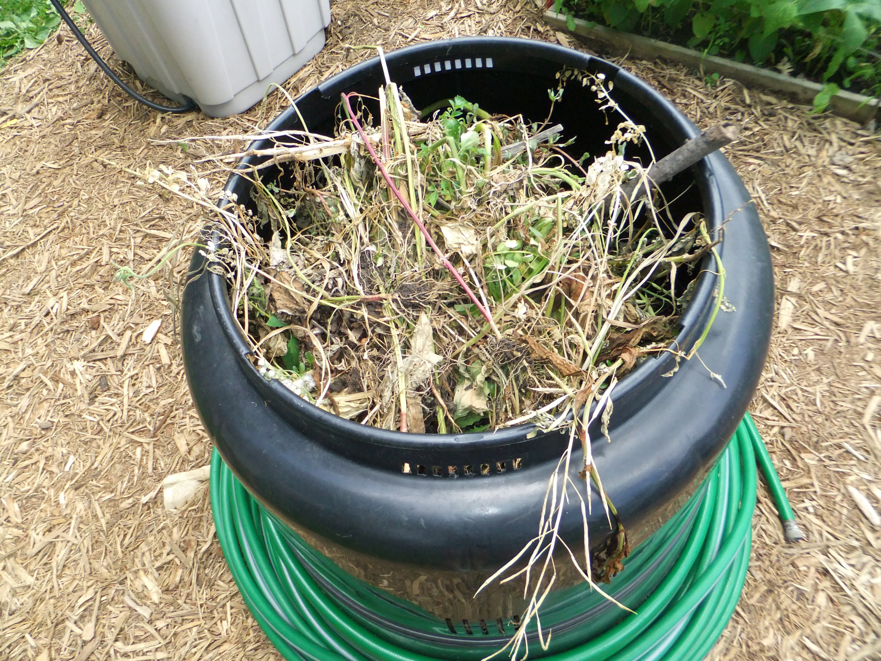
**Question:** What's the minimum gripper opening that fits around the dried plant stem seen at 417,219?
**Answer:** about 0.006 metres

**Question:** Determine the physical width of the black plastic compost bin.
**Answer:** about 0.604 metres

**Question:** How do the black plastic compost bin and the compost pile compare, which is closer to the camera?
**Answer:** the black plastic compost bin

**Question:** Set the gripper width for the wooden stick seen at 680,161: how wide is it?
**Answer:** about 0.025 metres

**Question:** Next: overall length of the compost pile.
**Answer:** about 0.606 metres

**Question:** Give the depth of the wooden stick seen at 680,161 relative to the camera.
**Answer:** about 0.893 metres

